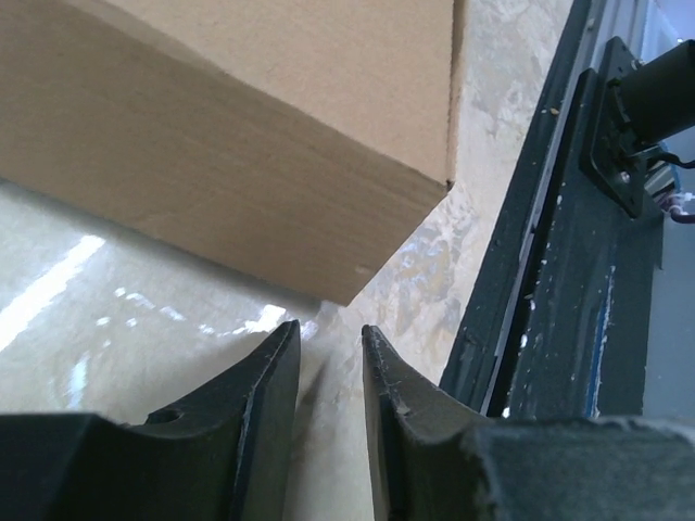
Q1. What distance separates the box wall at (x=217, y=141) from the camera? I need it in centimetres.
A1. 10.3

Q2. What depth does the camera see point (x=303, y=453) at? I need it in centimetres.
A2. 15.1

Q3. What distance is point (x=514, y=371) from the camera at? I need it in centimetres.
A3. 21.7

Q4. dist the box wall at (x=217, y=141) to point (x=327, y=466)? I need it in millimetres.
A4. 118

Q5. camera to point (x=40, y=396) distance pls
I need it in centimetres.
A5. 11.5

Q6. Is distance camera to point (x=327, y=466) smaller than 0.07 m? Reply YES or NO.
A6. NO.

